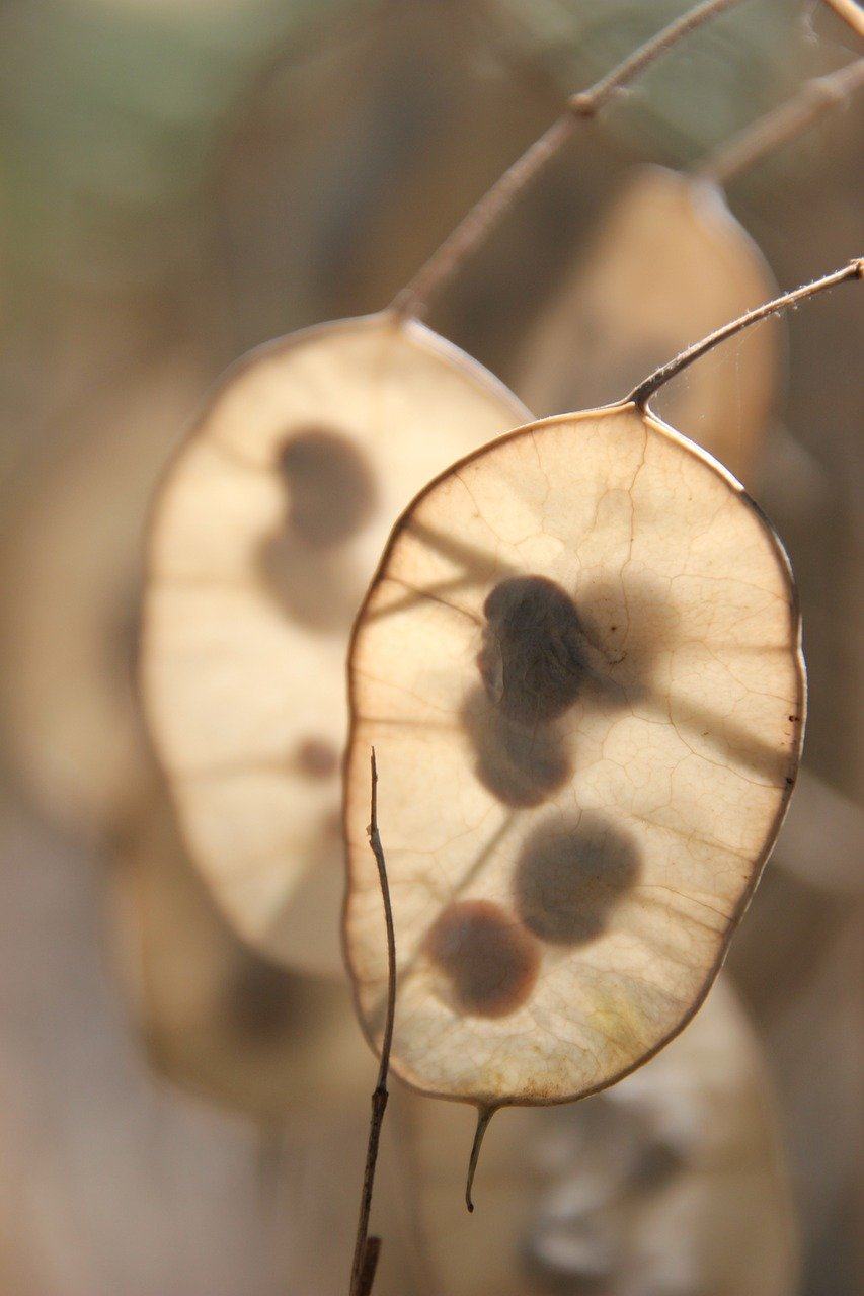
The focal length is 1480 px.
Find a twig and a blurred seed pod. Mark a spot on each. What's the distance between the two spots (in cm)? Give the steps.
Twig: at (737, 328), depth ≈ 8.3 cm
Blurred seed pod: at (287, 597), depth ≈ 11.6 cm
Offset in the image plane ≈ 3.2 cm
Depth offset = 11.6 − 8.3 = 3.3 cm
Distance = √(offset in the image plane² + depth offset²) = √(3.2² + 3.3²) = 4.6 cm
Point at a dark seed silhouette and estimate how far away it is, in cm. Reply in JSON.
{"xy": [532, 649], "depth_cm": 8.8}
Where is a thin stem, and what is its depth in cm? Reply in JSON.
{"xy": [476, 1151], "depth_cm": 8.3}
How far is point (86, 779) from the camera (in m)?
0.144
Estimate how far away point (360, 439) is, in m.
0.113
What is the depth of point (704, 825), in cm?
8.5
